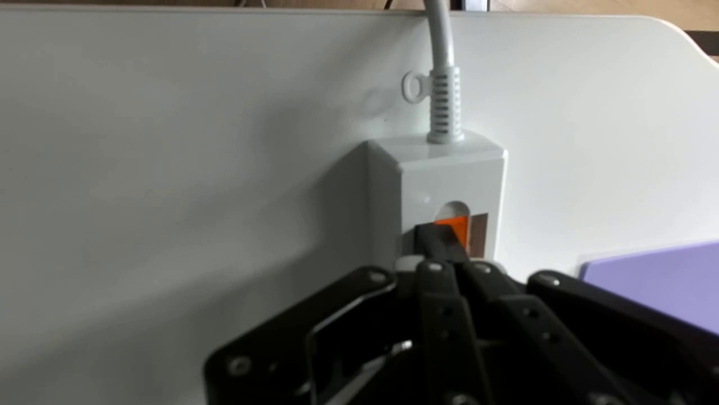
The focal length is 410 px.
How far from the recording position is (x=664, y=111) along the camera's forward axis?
0.741 feet

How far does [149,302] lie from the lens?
193 mm

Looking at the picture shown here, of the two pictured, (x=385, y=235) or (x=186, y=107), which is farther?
(x=385, y=235)

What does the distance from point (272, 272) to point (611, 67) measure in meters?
0.20

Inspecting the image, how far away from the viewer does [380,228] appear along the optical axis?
7.68 inches

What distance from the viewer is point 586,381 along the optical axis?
0.07m

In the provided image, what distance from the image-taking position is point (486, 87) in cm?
19.3

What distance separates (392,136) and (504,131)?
0.190ft

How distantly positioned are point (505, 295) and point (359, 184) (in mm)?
102

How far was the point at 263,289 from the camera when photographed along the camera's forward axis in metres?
0.21

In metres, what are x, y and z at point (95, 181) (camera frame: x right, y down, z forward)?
(-0.107, -0.009, 0.166)

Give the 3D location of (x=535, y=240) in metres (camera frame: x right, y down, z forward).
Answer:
(0.101, 0.021, 0.239)

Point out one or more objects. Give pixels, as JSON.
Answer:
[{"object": "orange switch", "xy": [459, 225]}]

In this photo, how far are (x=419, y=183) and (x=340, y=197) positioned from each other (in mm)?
49

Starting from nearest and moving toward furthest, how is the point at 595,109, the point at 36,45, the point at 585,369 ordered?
the point at 585,369 < the point at 36,45 < the point at 595,109

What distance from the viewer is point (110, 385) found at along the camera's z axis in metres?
0.20

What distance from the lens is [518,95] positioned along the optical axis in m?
0.20

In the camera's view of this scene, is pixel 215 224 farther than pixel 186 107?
Yes
